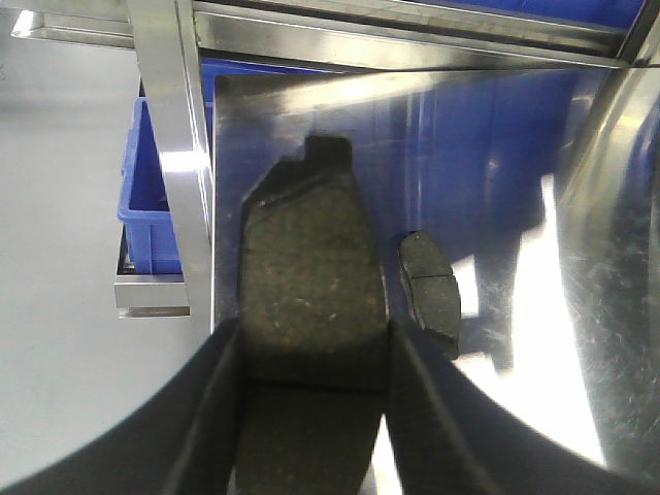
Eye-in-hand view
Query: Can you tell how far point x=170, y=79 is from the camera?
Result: That's 22.2 inches.
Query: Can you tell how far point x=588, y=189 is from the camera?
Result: That's 19.1 inches.
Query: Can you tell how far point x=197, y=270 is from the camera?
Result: That's 29.7 inches.
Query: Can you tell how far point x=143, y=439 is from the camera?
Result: That's 2.8 inches.
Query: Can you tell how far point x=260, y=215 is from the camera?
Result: That's 4.6 inches.
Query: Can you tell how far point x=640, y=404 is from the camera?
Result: That's 13.0 inches.
